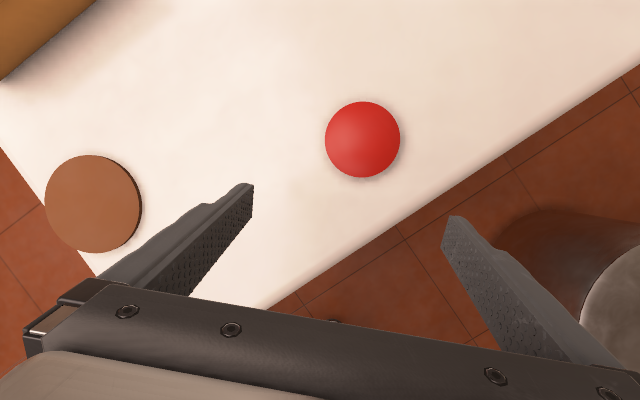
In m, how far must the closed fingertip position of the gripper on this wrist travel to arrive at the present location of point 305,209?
0.103

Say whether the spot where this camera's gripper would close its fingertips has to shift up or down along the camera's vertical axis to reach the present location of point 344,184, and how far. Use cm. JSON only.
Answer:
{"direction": "up", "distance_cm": 2.6}

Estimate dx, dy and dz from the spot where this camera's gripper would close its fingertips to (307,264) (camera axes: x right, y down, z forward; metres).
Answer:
(-0.031, 0.054, 0.103)

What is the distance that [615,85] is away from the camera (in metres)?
1.064

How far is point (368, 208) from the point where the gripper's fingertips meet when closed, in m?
0.099

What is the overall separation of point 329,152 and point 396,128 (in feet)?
0.214

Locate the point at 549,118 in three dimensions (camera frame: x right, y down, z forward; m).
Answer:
(0.214, -0.076, 0.288)

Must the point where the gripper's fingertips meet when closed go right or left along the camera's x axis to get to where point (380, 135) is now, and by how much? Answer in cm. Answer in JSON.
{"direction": "right", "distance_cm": 3.7}

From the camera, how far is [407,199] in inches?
11.75

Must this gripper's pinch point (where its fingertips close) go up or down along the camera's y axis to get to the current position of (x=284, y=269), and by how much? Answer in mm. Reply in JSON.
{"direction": "down", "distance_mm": 59}

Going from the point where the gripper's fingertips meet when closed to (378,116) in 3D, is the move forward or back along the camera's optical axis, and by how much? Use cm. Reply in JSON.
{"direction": "forward", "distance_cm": 7.5}

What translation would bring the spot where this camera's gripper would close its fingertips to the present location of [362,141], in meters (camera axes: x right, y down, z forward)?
(0.020, -0.064, 0.075)

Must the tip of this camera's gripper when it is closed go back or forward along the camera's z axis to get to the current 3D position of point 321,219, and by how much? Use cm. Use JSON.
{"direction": "forward", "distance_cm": 9.8}

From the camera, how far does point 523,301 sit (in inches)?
4.57

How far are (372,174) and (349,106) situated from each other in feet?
0.217

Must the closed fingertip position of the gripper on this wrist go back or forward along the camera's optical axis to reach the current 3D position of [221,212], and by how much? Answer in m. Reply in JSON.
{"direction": "back", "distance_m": 0.051}

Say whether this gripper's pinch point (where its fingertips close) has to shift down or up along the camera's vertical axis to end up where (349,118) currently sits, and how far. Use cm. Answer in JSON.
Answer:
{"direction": "up", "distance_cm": 8.5}

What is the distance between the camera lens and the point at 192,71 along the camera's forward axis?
0.299m

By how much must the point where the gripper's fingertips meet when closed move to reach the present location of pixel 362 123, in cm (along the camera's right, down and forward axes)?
(2.0, -8.0, 7.4)
